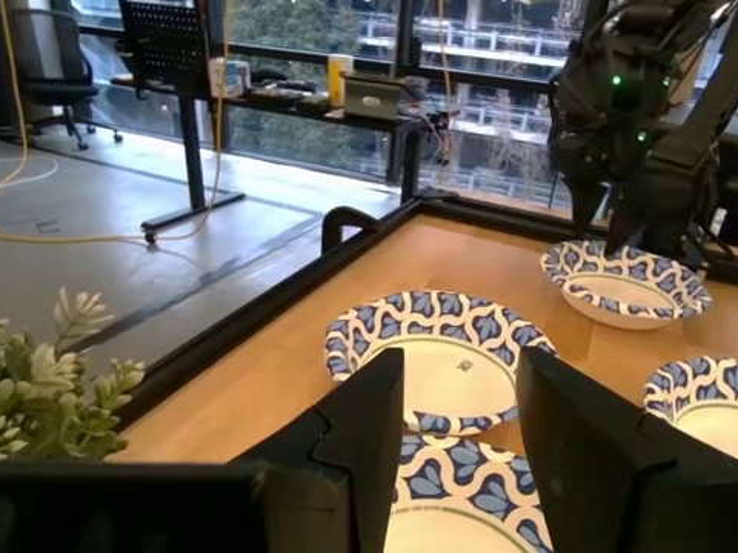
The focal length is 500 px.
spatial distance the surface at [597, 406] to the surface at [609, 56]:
21 inches
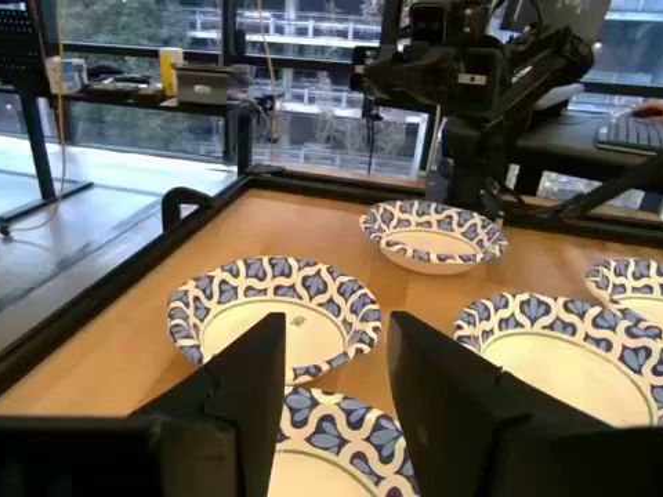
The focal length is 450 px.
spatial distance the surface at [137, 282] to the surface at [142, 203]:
103 inches
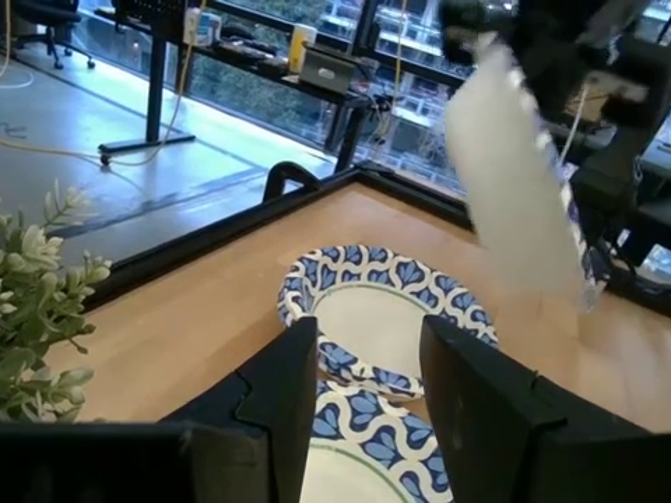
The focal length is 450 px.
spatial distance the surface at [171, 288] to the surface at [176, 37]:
82 inches
